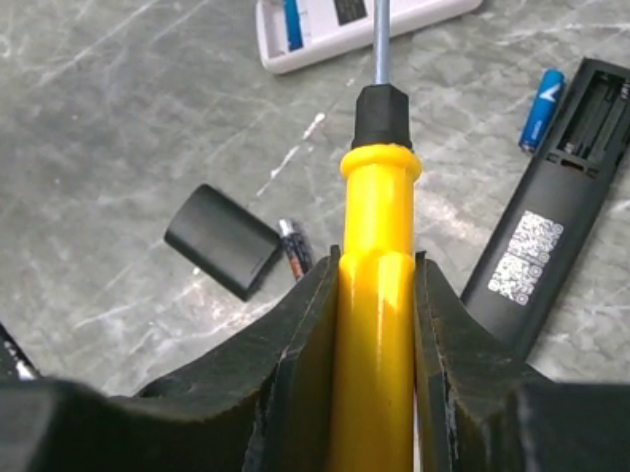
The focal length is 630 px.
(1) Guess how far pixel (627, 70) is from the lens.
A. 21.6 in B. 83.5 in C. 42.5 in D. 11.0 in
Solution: D
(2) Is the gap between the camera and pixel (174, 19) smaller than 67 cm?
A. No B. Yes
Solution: B
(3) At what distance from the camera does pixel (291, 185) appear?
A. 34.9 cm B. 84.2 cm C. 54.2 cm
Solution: A
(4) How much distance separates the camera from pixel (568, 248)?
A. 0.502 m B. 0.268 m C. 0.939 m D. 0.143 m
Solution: B
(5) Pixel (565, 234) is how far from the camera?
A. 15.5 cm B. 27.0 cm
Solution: B
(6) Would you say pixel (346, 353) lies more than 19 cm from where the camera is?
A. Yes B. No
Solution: B
